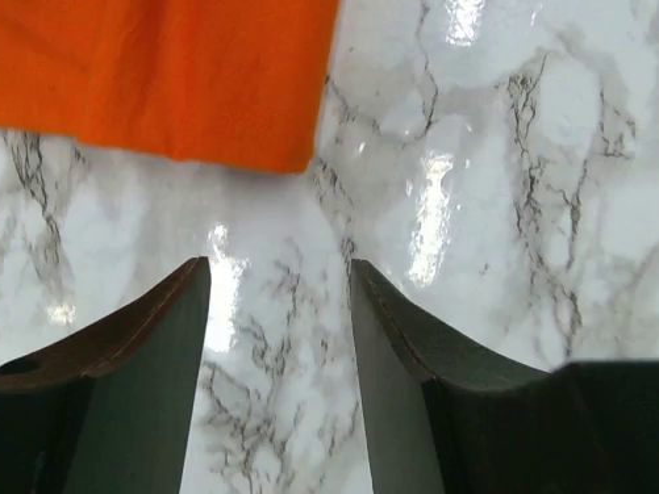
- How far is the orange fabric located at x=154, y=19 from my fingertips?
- approx. 9.9 cm
